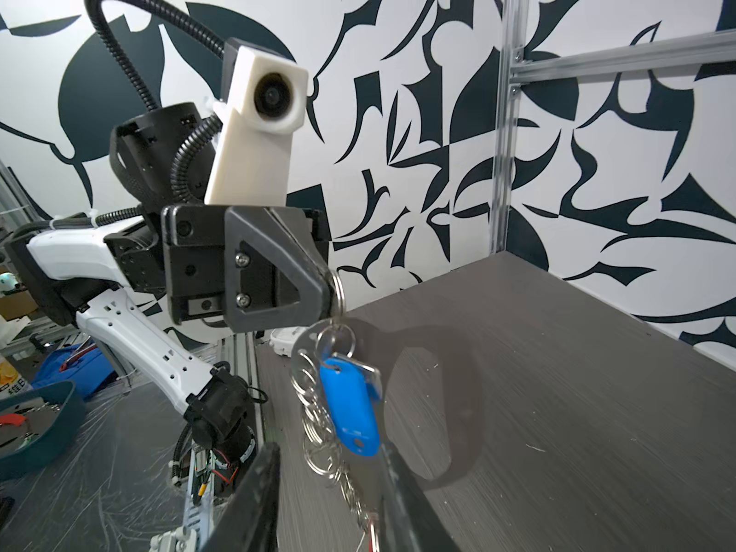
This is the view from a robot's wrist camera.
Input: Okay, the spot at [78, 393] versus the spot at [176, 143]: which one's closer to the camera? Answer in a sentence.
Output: Depth-wise, of the spot at [78, 393] and the spot at [176, 143], the nearer is the spot at [176, 143].
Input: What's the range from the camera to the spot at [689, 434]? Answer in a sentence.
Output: Relative to the camera, the spot at [689, 434] sits at a depth of 18.4 inches.
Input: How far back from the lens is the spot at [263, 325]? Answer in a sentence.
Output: The spot at [263, 325] lies at roughly 6.0 inches from the camera.
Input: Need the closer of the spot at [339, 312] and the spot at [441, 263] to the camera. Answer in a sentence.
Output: In the depth comparison of the spot at [339, 312] and the spot at [441, 263], the closer one is the spot at [339, 312].
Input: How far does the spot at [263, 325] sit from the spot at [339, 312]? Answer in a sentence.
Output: Measured point to point, the spot at [339, 312] and the spot at [263, 325] are 2.0 inches apart.
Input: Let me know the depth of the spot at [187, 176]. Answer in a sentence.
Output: The distance from the camera to the spot at [187, 176] is 8.0 inches.
